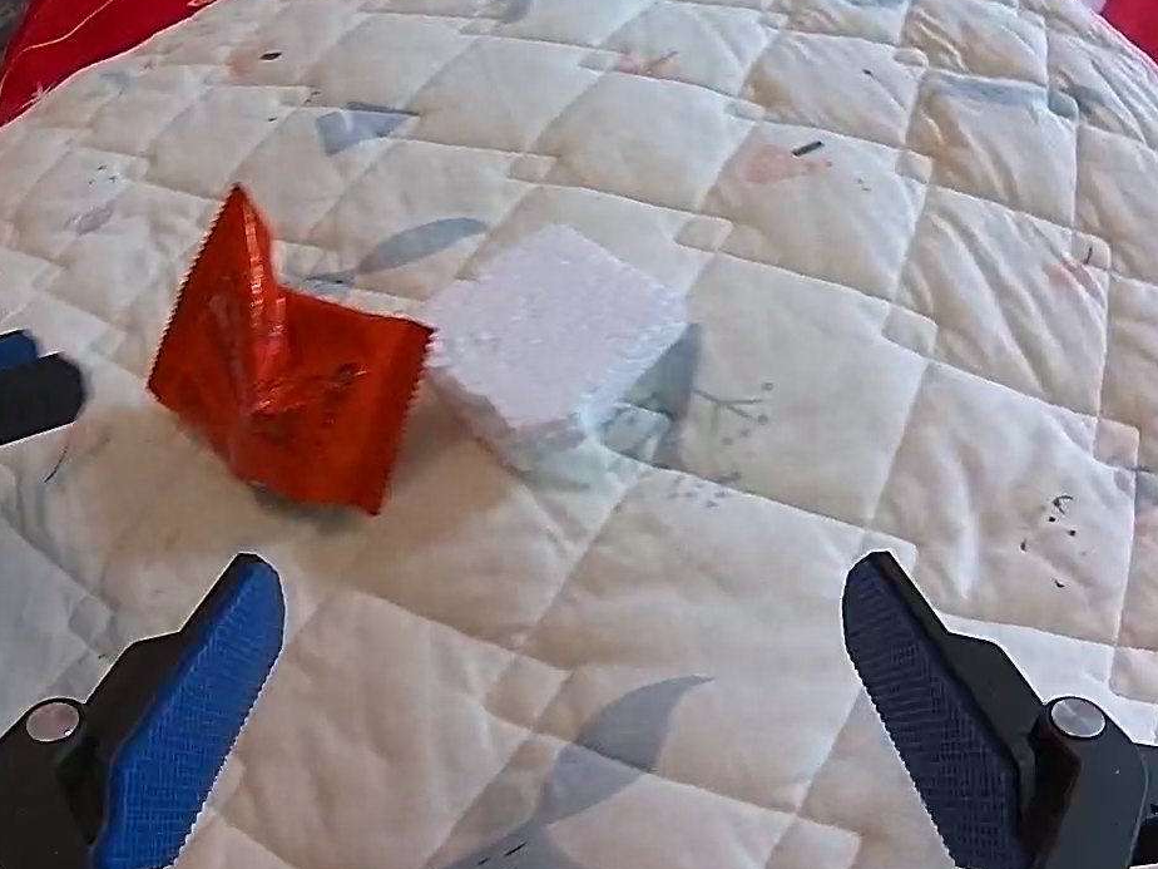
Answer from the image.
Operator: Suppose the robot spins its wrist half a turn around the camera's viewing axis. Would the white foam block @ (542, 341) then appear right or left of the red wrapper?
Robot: Left.
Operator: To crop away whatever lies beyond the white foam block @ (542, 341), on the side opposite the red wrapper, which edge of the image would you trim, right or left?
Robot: Right.
